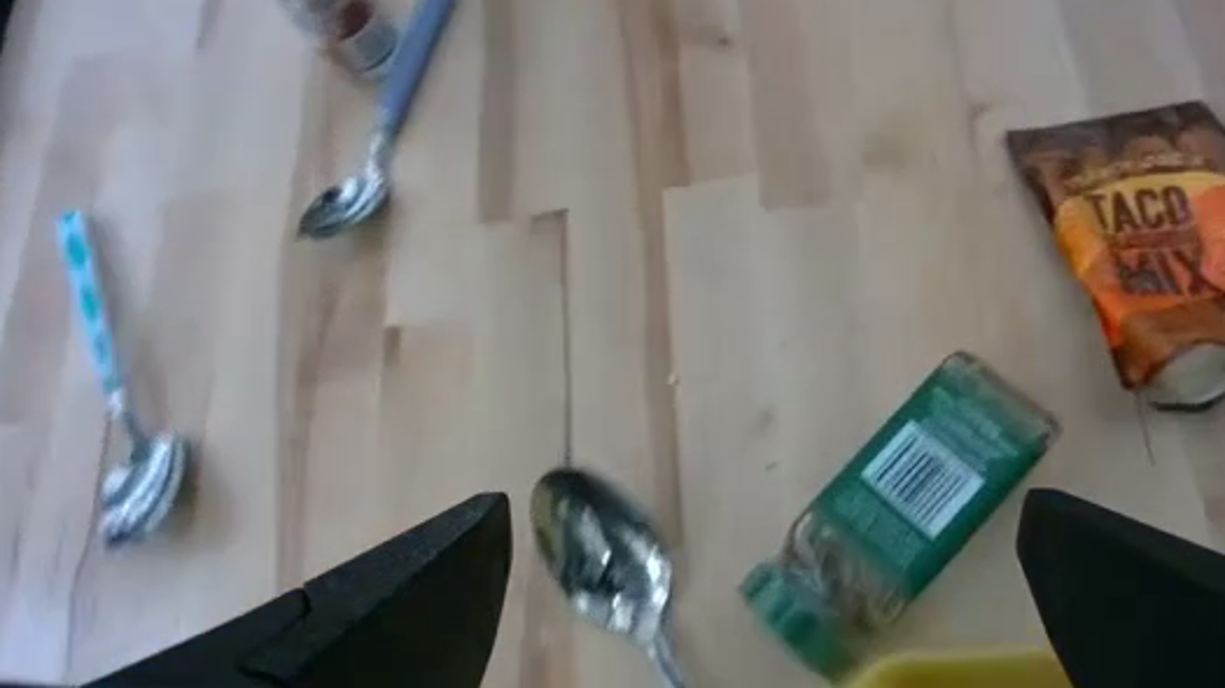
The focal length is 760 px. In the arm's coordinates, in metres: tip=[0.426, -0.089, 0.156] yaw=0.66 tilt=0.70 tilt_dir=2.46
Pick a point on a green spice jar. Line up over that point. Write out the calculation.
Green spice jar: at (901, 507)
Going straight down, the gripper lands at: (815, 589)
Gap right in the picture ≈ 0.027 m
Gap up in the picture ≈ 0.023 m
Picture right, in the arm's axes = (cos(yaw), sin(yaw)) = (cos(0.66), sin(0.66)) = (0.790, 0.613)
Picture up, in the arm's axes = (-sin(yaw), cos(yaw)) = (-0.613, 0.790)
Move = gap right × picture right + gap up × picture up = 0.027 × (0.790, 0.613) + 0.023 × (-0.613, 0.790) = (0.007, 0.035) m
Target = tip + move = (0.426, -0.089) + (0.007, 0.035) = (0.433, -0.054) m
Length of the move = √(0.007² + 0.035²) = 0.036 m
Lined up to begin with (within 0.02 m)? 0.036 ≥ 0.02, so no
